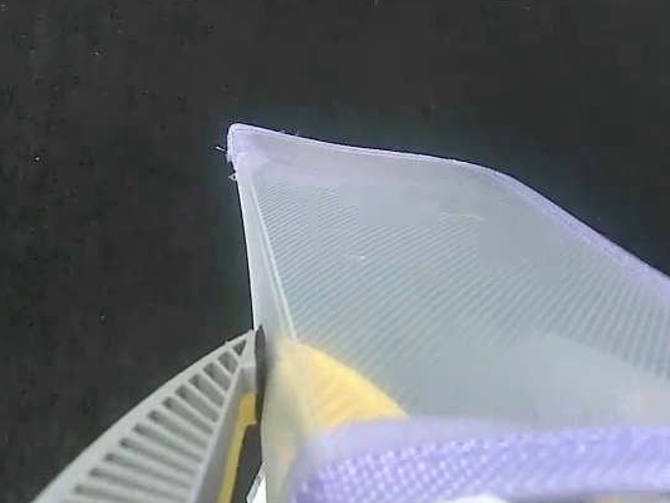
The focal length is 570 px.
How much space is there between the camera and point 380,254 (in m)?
0.22

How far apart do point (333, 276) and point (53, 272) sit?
126 mm

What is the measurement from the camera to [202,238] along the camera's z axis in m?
0.26

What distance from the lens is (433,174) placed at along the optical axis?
0.27 meters

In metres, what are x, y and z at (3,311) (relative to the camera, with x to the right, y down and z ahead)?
(-0.140, 0.025, 0.238)

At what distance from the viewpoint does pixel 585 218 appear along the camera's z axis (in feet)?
0.95

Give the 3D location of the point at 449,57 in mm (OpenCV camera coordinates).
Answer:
(57, -96, 285)

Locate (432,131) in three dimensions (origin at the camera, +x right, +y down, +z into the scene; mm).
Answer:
(47, -59, 280)

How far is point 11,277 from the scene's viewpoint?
0.24 metres

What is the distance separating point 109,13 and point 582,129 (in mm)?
235

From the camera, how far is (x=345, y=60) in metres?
0.28

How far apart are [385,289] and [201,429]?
121 millimetres

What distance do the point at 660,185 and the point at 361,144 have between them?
15.9cm

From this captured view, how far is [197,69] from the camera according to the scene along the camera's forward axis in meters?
0.26

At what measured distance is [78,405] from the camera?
240 mm

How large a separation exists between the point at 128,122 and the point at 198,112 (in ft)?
0.10

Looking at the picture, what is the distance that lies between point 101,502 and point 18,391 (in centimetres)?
18.6

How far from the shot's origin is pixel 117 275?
0.25 meters
